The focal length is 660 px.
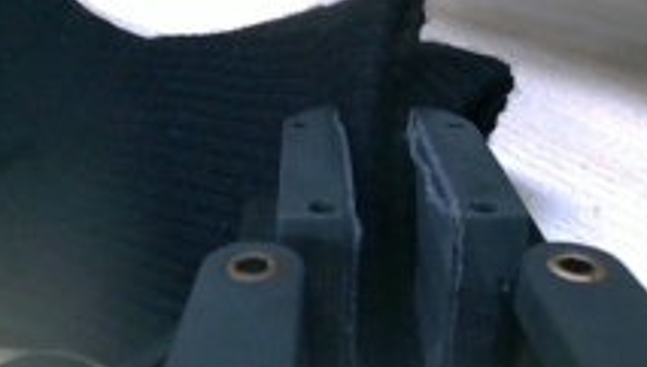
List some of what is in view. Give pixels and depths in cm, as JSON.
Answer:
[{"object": "black knit", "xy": [129, 153], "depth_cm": 16.2}]

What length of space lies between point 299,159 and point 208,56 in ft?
0.269

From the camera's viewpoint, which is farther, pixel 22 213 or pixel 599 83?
pixel 22 213

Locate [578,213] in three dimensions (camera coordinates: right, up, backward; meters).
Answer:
(0.048, -0.006, -0.127)

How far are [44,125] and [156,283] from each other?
72 mm

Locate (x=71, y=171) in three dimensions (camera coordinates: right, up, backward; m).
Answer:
(-0.064, 0.003, -0.168)

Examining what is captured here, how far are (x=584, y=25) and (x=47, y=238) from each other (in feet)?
0.441

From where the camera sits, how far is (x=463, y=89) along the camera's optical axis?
11.7 centimetres

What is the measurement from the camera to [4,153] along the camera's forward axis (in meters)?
0.178

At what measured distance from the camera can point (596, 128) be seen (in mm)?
132

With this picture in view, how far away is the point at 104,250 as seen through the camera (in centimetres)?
14.7

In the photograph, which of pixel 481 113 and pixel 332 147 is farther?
pixel 481 113

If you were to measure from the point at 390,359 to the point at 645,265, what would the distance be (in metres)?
0.056

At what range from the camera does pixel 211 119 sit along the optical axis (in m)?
0.148

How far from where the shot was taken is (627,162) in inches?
5.02

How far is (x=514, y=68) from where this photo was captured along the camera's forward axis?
5.62 inches

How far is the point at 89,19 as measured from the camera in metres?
0.190

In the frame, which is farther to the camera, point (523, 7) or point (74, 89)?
point (74, 89)
